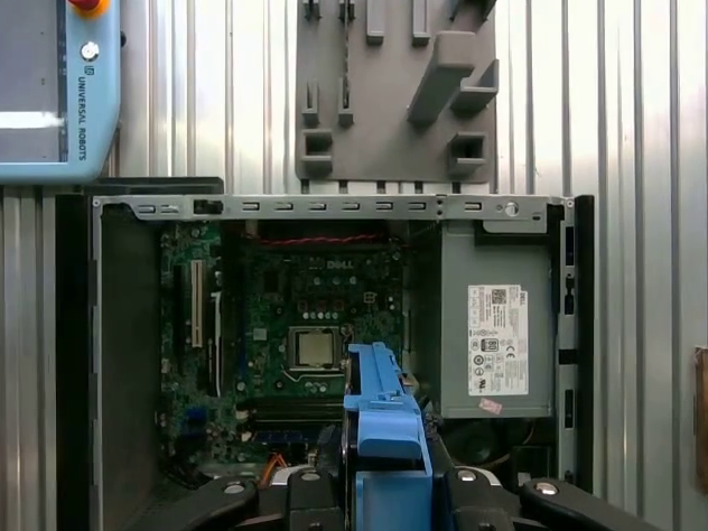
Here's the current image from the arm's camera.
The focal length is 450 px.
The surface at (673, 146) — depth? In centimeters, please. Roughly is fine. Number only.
48
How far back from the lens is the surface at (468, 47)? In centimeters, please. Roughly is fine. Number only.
32
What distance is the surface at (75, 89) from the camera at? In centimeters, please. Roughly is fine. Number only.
42
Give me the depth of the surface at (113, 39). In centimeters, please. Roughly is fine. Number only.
42
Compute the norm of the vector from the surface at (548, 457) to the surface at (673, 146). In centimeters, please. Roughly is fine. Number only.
37
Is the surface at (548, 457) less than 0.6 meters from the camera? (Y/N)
Y
